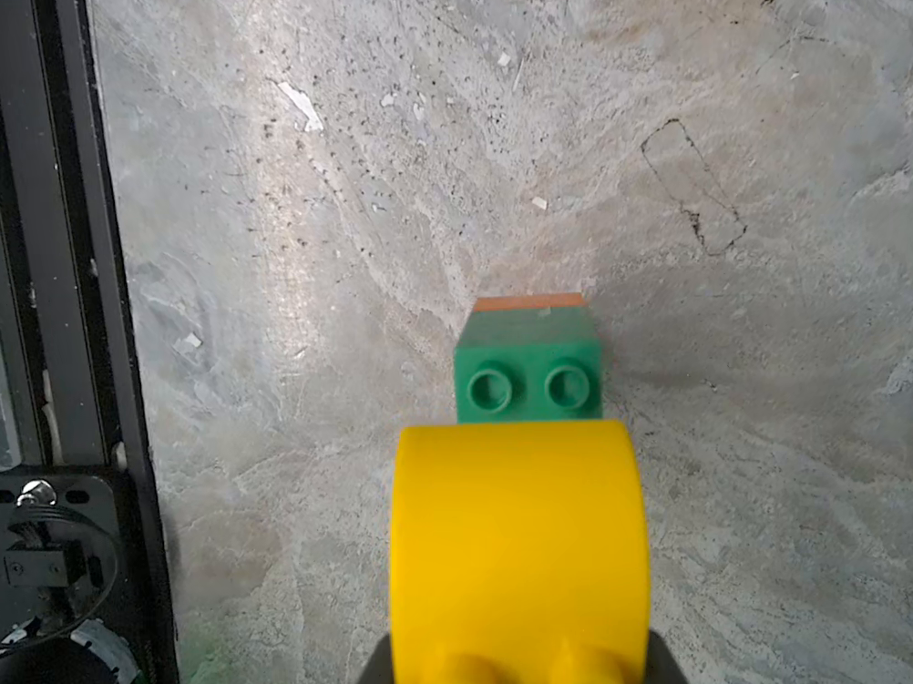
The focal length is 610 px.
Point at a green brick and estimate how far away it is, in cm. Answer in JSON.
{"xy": [527, 372], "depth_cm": 13.2}
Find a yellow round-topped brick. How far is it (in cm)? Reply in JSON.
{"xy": [515, 558], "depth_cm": 7.6}
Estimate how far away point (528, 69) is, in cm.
24.7
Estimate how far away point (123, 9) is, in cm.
24.7
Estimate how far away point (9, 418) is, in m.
0.276
